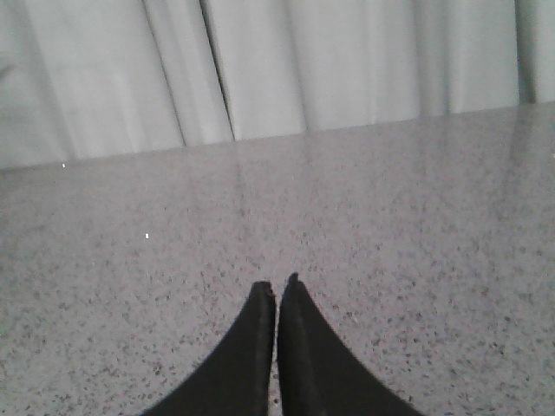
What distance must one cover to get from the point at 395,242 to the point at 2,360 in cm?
25.4

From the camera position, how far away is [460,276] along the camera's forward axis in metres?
0.26

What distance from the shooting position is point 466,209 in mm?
337

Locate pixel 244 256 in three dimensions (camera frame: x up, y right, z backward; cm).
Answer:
(-4.8, -2.4, -31.4)

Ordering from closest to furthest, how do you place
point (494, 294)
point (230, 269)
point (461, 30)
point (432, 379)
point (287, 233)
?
point (432, 379), point (494, 294), point (230, 269), point (287, 233), point (461, 30)

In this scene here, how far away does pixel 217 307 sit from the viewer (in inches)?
10.31

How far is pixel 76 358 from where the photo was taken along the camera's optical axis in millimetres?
236

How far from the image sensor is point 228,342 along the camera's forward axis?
8.2cm

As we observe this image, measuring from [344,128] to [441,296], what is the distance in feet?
1.26

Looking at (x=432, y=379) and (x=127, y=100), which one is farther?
(x=127, y=100)

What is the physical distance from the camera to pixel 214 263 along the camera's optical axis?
0.31 m

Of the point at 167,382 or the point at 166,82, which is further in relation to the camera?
the point at 166,82

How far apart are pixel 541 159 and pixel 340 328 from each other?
30.0cm

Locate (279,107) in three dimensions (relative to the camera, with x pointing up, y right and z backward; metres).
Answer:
(0.115, 0.002, -0.593)

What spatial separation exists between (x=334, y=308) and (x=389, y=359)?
0.152 feet

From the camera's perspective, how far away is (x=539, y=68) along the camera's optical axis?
58.0cm

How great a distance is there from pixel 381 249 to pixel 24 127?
1.785 ft

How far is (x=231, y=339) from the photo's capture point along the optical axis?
8.3cm

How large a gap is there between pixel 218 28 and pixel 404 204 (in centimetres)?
34.1

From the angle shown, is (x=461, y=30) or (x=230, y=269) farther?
(x=461, y=30)

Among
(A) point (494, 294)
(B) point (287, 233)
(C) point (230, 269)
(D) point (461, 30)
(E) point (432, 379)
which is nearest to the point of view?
(E) point (432, 379)

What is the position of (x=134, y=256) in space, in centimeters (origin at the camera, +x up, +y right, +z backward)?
(-5.1, -11.2, -33.5)

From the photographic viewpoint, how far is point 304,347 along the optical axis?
8.1 cm
